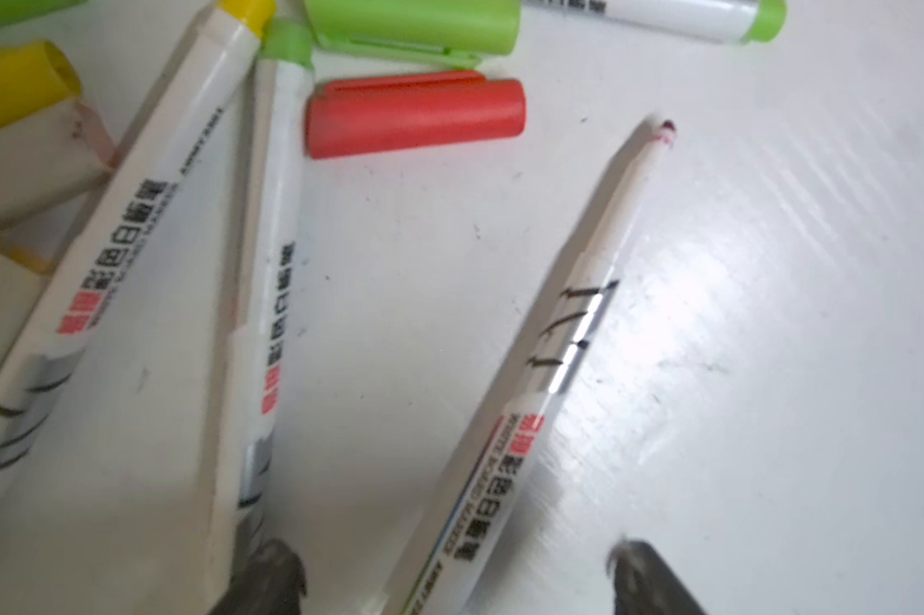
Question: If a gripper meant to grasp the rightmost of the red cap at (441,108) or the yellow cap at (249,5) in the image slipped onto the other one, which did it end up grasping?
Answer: the yellow cap

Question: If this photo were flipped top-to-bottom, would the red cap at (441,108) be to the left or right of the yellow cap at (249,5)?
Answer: right

